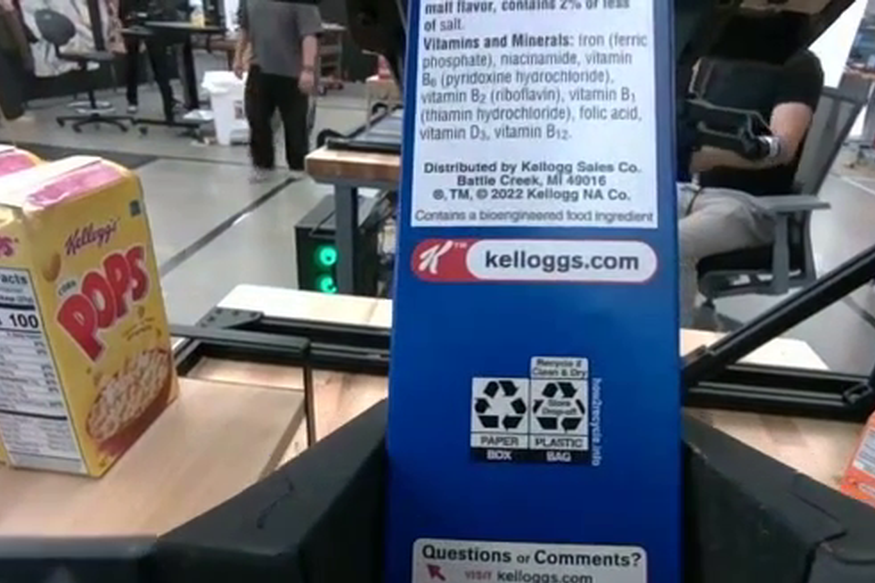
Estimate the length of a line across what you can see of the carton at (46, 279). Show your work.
Real span ≈ 12.9 cm
Endpoints: (20, 174), (96, 474)
Span in the image = √((96 - 20)² + (474 - 174)²) = 309 px
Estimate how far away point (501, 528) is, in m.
0.080
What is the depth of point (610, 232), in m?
0.083
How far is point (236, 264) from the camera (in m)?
2.997
